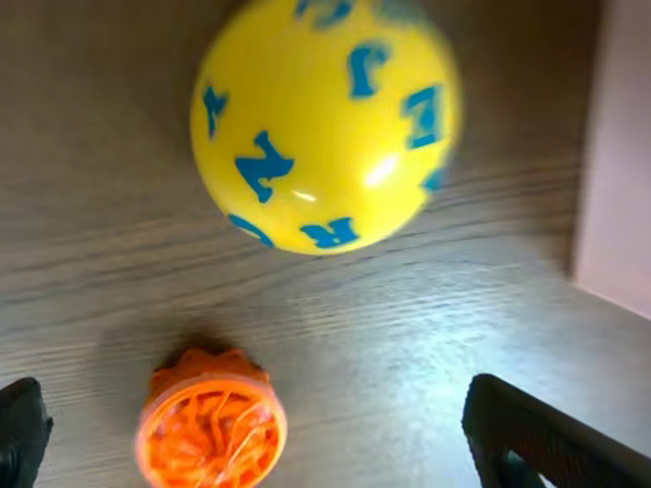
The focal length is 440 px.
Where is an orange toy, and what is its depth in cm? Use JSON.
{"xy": [212, 427], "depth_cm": 14.6}
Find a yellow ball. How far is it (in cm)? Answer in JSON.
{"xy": [327, 114], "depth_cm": 8.5}
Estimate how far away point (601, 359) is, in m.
0.204
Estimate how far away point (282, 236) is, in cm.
10.1
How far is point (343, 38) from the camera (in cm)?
8.5
